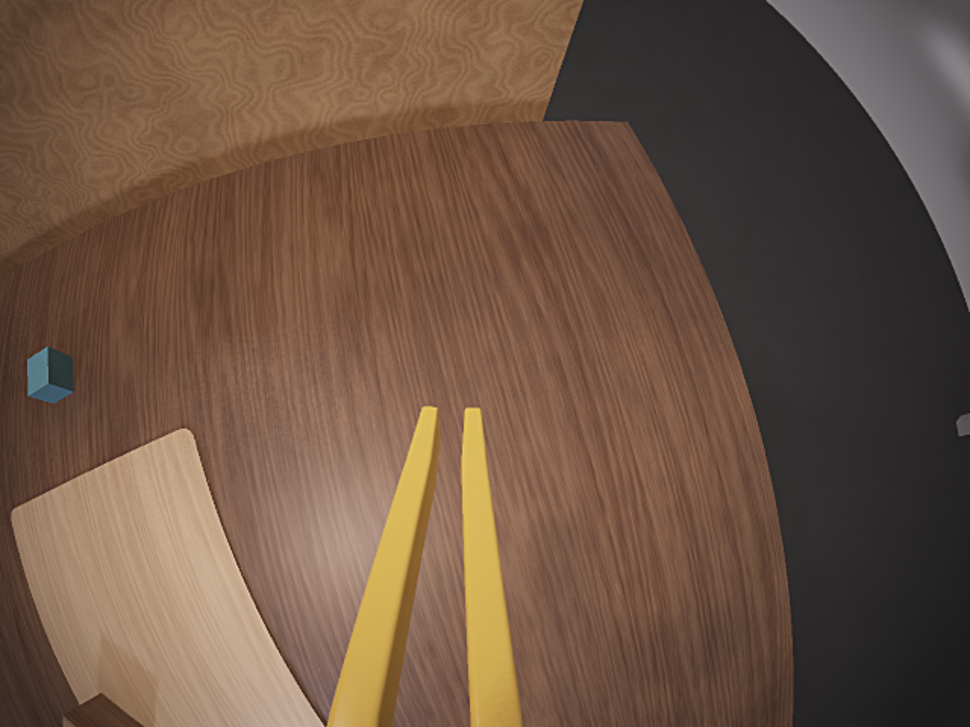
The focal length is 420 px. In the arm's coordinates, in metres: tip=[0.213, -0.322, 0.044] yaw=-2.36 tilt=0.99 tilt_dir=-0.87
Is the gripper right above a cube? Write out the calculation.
Cube: pixel (50, 376)
Where the gripper would land if it went straight down: (443, 443)
Offset right in the picture ≈ -0.251 m
Offset up in the picture ≈ 0.012 m
Picture right, in the arm's axes = (cos(yaw), sin(yaw)) = (cos(-2.36), sin(-2.36)) = (-0.710, -0.704)
Picture up, in the arm's axes = (-sin(yaw), cos(yaw)) = (0.704, -0.710)
Move = offset right × picture right + offset up × picture up = -0.251 × (-0.710, -0.704) + 0.012 × (0.704, -0.710) = (0.187, 0.168) m
Target = tip + move = (0.213, -0.322) + (0.187, 0.168) = (0.400, -0.154) m
Length of the move = √(0.187² + 0.168²) = 0.251 m
Lined up (within 0.02 m)? 0.251 ≥ 0.02, so no
